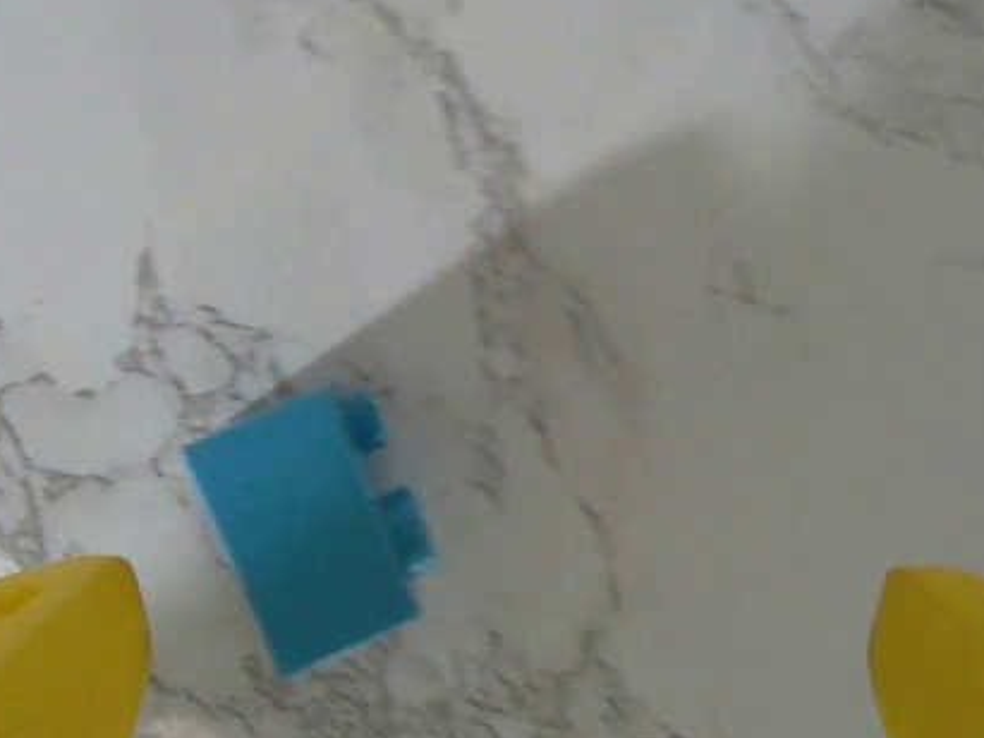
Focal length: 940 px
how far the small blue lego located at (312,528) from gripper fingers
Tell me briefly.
Roughly 3.3 cm.
